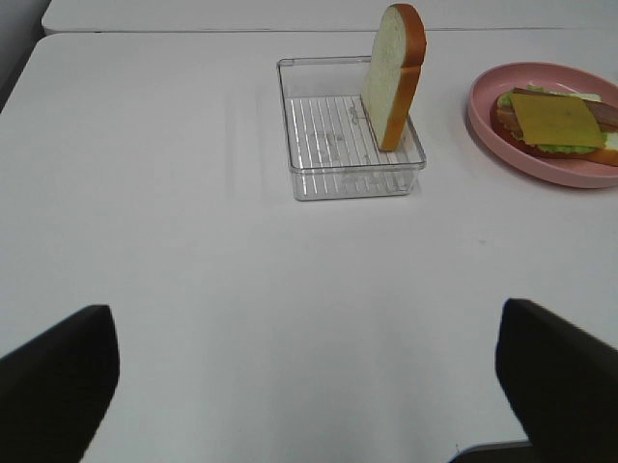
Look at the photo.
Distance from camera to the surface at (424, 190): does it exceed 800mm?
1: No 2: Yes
1
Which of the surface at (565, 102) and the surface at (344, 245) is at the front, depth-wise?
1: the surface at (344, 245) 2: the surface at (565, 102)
1
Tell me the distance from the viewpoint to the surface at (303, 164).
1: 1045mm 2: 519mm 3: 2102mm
2
